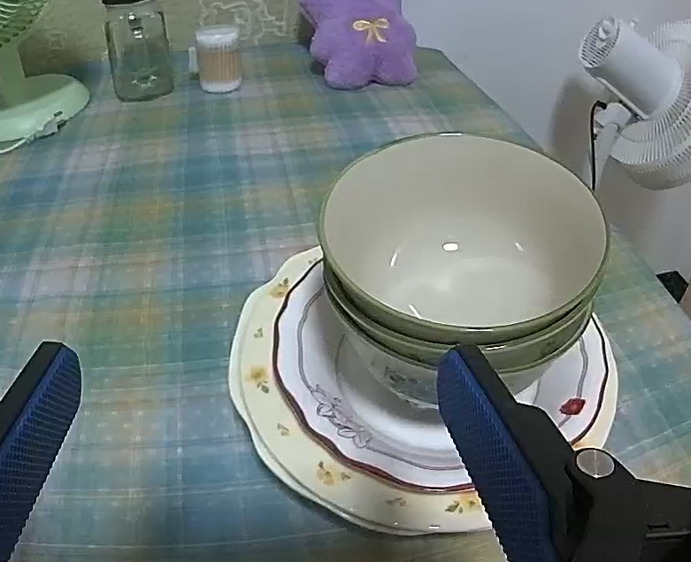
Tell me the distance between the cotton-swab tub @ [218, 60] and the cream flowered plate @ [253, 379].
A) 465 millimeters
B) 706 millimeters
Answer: A)
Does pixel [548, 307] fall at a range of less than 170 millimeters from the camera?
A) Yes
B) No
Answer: B)
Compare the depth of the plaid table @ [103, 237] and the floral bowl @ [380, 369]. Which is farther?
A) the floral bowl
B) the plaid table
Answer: B)
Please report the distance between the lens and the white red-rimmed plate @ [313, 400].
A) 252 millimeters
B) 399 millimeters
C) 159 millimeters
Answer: A)
